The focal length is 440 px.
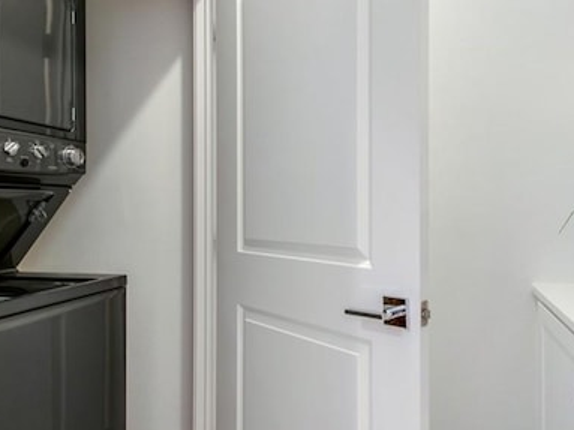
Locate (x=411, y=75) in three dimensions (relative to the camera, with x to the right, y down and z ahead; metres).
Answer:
(0.29, -0.32, 0.98)

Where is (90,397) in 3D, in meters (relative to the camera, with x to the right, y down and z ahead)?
(-0.58, 0.55, 1.43)

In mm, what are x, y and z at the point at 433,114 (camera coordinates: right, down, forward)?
(538, -366, 1556)

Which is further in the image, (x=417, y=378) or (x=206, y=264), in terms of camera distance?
(x=206, y=264)

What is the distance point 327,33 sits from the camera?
46.2 inches

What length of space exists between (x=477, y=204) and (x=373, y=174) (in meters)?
0.65

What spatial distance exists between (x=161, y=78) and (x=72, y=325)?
3.38 feet

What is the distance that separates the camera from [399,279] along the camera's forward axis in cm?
102

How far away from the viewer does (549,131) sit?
56.6 inches

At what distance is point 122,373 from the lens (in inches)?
62.1

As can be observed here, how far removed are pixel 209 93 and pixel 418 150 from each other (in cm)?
97

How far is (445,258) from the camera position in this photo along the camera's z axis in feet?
5.07

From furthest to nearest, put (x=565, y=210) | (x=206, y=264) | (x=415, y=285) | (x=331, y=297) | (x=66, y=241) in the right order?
1. (x=66, y=241)
2. (x=206, y=264)
3. (x=565, y=210)
4. (x=331, y=297)
5. (x=415, y=285)

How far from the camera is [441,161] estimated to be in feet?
5.07

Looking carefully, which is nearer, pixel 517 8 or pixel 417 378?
pixel 417 378

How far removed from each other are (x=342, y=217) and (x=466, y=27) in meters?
0.92

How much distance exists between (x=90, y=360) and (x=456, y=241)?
125cm

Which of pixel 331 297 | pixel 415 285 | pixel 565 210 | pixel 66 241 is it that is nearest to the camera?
pixel 415 285

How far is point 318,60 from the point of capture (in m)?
1.20

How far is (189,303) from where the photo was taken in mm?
1876

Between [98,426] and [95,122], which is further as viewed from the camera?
[95,122]

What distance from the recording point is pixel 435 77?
1.55 metres

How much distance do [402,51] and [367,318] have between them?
0.64 meters
